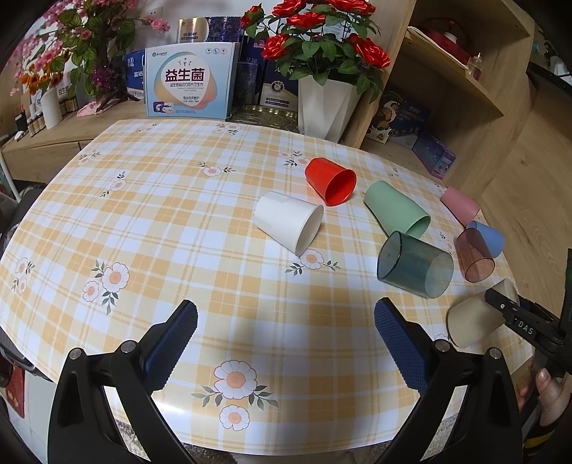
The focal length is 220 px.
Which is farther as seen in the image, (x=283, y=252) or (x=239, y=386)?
(x=283, y=252)

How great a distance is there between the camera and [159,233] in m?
0.245

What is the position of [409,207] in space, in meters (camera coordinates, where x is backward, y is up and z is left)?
(-0.282, 0.043, -0.181)

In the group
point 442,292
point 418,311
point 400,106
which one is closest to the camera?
point 442,292

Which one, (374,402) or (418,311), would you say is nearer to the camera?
(374,402)

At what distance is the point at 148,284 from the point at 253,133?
1.287ft

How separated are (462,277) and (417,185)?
27.5 cm

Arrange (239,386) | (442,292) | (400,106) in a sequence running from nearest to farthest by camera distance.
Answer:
(239,386) < (442,292) < (400,106)

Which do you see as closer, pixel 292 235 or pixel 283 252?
pixel 292 235

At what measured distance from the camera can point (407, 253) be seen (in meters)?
0.228

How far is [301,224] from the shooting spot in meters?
0.224

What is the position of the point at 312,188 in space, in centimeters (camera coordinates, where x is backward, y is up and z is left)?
(-36.3, 8.2, -4.7)

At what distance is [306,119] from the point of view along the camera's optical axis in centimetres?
50.3

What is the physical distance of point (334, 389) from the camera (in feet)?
0.571

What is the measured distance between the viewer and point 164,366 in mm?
67

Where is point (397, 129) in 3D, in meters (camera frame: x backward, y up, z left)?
(-0.695, 0.418, -0.437)

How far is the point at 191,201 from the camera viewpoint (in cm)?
28.9

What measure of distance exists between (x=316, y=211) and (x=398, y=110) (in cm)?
63.1

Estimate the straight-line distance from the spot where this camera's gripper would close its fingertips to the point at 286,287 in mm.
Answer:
109

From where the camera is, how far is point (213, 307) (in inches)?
8.08

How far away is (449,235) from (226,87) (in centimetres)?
66.1

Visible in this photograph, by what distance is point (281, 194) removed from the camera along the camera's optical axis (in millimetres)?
256

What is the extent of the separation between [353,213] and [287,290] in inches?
7.18

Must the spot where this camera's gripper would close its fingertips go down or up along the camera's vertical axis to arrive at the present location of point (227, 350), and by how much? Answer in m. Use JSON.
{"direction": "down", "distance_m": 0.071}

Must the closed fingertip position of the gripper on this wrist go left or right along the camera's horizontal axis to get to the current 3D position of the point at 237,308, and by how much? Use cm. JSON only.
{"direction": "left", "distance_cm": 4.8}

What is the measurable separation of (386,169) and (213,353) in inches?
20.97

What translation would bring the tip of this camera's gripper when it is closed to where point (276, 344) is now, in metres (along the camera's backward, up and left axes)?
(-0.065, -0.069, 0.007)
